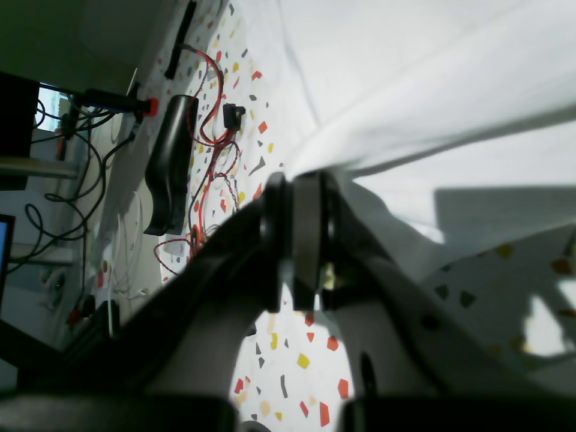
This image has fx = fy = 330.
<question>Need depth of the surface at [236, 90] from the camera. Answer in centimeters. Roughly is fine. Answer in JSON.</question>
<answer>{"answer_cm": 34}</answer>
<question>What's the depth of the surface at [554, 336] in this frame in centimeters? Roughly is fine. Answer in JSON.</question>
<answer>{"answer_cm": 11}</answer>
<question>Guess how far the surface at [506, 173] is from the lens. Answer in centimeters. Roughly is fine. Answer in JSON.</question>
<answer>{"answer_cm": 12}</answer>
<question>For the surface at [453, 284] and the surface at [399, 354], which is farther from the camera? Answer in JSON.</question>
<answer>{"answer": "surface at [453, 284]"}</answer>
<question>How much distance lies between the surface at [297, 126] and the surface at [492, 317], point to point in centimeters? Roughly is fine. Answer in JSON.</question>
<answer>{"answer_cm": 18}</answer>
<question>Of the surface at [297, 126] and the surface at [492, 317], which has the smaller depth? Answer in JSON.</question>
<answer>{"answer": "surface at [492, 317]"}</answer>
